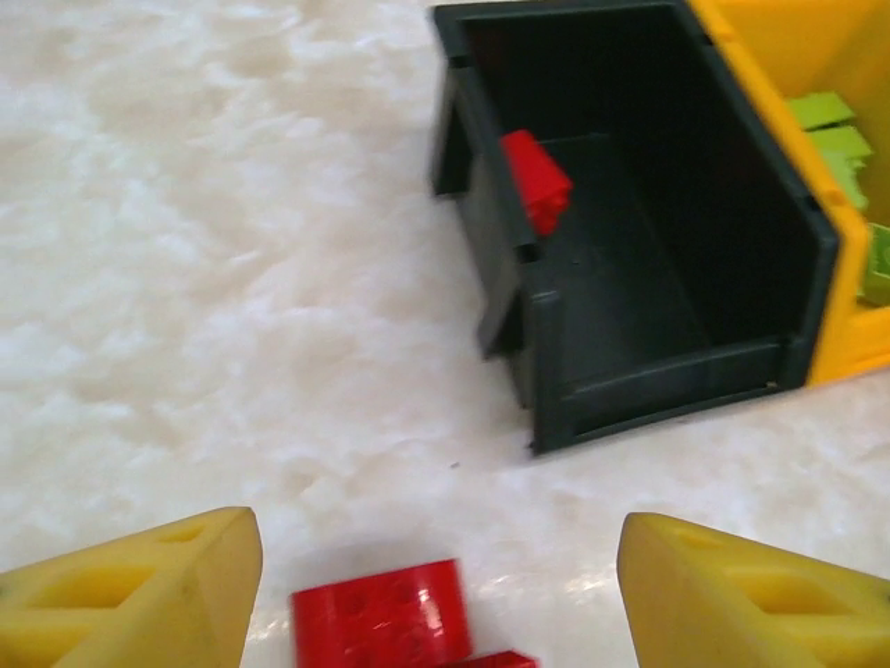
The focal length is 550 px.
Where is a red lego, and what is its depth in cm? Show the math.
Pixel: (545, 187)
Edge pixels: (523, 130), (557, 219)
Apparent size = sqrt((557 - 523)**2 + (219 - 130)**2) = 95 px
Real size ~ 4.6 cm
Depth = focal length * real size / apparent size = 550 * 4.6 / 95 = 26.6 cm
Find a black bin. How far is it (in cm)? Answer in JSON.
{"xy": [672, 295], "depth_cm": 26.8}
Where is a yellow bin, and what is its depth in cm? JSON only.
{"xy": [789, 49], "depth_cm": 27.2}
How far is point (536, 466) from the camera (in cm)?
22.8
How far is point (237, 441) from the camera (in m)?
0.220
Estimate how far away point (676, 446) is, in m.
0.238
